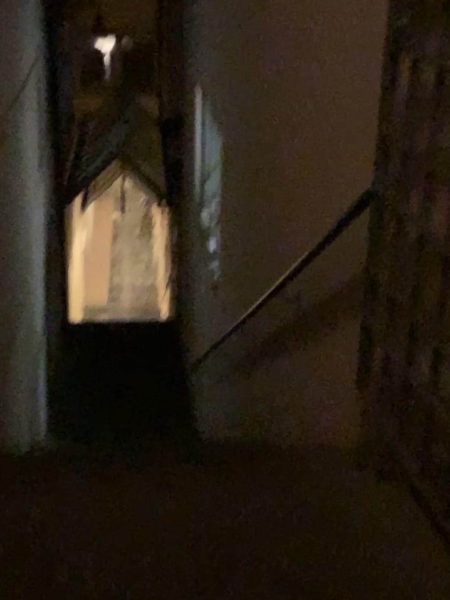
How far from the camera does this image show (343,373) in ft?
13.0

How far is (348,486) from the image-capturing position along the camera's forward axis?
8.24ft

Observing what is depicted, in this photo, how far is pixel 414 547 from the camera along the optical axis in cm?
227

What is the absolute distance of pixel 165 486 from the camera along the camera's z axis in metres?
2.48

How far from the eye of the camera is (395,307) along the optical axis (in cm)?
253

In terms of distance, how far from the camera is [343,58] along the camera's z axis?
12.3 feet

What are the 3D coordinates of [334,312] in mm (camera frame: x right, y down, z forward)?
(433, 49, 3941)

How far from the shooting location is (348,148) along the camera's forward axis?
3751 mm

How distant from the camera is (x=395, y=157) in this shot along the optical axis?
98.6 inches

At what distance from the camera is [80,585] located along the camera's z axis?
83.5 inches
